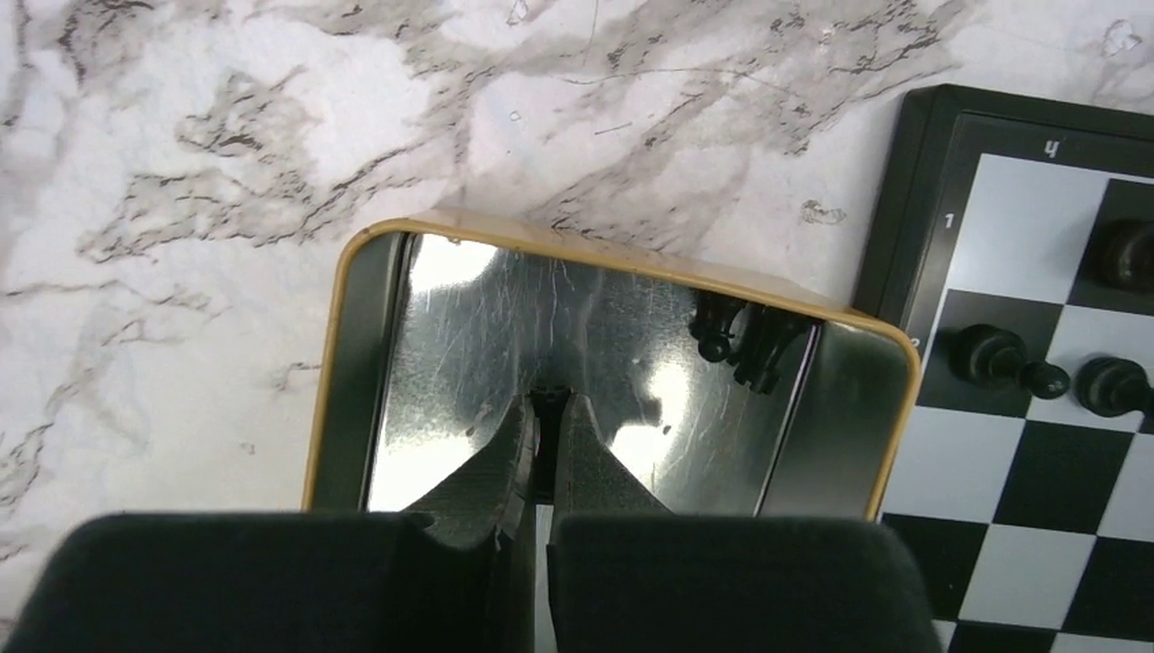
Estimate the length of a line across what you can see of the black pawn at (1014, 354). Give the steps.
True size ~ 1.3 cm
Endpoints: (1004, 386), (1020, 337)
Apparent size = sqrt((1020 - 1004)**2 + (386 - 337)**2) = 52 px
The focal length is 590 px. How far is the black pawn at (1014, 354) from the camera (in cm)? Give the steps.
Distance = focal length * true size / apparent size = 590 * 1.3 / 52 = 14.8 cm
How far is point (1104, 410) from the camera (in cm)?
15.0
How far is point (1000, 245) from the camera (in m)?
0.145
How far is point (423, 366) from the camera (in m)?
0.162
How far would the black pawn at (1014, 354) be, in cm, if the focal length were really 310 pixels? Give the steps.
Distance = focal length * true size / apparent size = 310 * 1.3 / 52 = 7.8 cm
